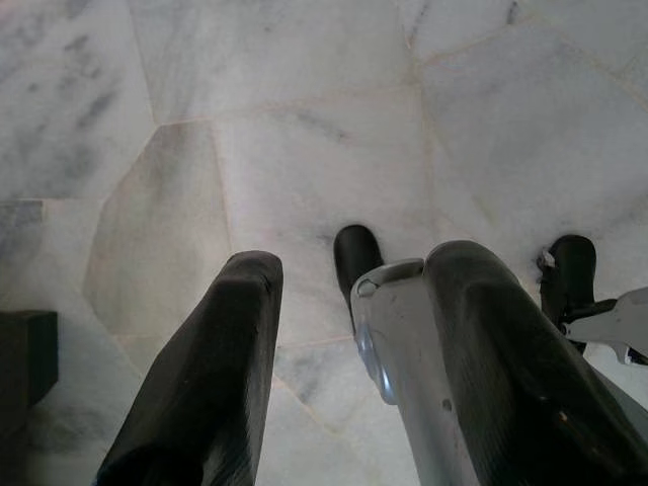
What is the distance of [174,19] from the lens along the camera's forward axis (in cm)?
61.4

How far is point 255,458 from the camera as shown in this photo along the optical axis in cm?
7.0

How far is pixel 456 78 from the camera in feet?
1.981

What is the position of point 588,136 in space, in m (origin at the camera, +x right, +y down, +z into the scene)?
(0.388, -0.157, 0.603)

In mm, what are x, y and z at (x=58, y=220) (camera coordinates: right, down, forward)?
(-425, -35, 645)

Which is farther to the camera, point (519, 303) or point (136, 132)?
point (136, 132)

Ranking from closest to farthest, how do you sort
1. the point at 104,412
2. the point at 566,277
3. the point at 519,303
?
the point at 519,303
the point at 566,277
the point at 104,412

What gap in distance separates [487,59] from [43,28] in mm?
673

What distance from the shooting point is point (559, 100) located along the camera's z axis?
601 mm

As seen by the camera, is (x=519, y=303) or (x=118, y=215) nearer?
(x=519, y=303)

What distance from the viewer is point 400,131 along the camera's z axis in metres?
0.612

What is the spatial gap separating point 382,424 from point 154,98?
61.7 cm

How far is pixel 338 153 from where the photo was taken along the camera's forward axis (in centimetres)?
61.8

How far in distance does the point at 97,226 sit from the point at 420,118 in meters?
0.526

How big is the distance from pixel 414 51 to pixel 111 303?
0.608m

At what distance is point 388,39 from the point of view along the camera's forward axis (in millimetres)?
603

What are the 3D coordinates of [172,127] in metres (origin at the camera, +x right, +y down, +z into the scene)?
(-0.236, -0.176, 0.626)

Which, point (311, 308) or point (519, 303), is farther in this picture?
point (311, 308)

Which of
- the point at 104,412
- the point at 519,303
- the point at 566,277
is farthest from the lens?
the point at 104,412

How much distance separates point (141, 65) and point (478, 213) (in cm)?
55.8

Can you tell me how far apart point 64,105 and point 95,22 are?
13.5cm

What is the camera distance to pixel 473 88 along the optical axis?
60.4 cm

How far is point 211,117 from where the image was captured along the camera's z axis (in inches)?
24.49
